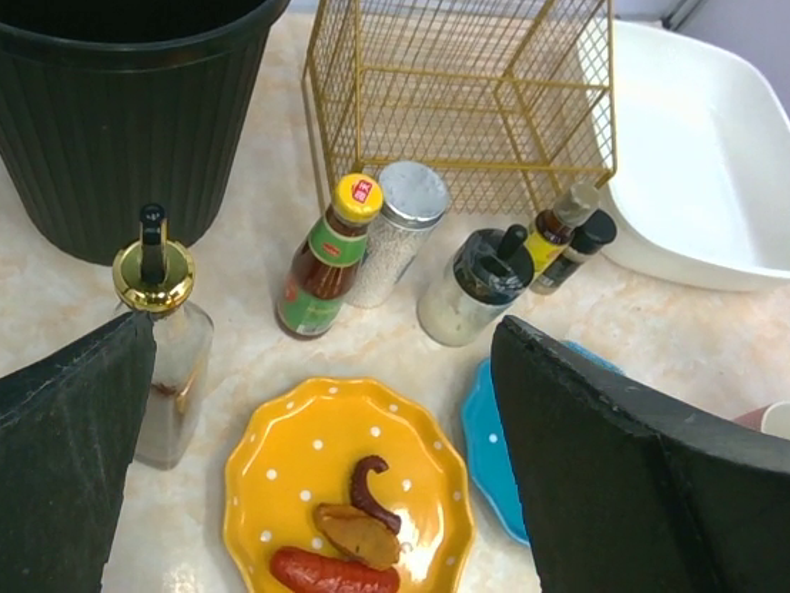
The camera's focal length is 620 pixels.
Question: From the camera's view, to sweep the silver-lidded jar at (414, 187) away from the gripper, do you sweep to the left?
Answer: No

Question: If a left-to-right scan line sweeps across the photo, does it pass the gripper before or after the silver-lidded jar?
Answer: Before

